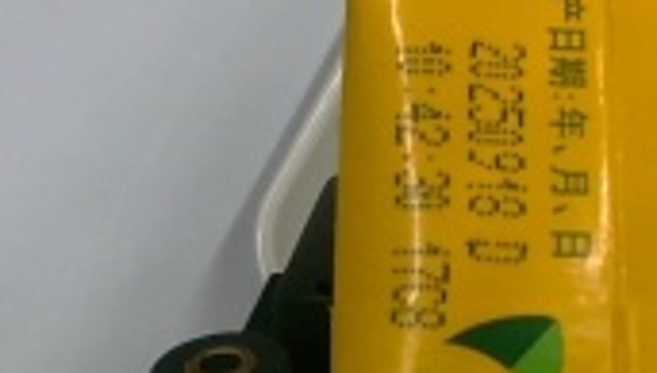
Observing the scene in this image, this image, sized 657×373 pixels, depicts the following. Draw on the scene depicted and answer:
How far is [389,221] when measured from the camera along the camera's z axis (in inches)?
2.83

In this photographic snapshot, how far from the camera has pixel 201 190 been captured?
0.26 m

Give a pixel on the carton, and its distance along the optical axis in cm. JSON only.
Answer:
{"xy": [605, 290], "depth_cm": 6.7}

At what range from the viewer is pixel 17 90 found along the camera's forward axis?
0.28 m

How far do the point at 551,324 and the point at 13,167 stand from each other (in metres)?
0.24

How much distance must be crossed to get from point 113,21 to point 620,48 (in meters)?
0.24

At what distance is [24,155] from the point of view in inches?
10.84

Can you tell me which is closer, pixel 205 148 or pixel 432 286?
pixel 432 286

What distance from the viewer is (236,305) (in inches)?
9.80

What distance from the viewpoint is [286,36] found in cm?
28.1

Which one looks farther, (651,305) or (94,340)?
(94,340)

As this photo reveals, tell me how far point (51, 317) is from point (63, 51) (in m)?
0.09

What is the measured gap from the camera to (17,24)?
0.963 ft

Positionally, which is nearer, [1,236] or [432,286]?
[432,286]

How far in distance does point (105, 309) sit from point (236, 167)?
0.181ft

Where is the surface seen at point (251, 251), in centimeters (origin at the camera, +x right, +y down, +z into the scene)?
(-2.1, 1.9, 25.5)

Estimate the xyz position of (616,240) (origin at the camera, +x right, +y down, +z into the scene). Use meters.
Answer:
(0.024, 0.005, 0.068)

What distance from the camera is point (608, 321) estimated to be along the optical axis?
0.219 ft
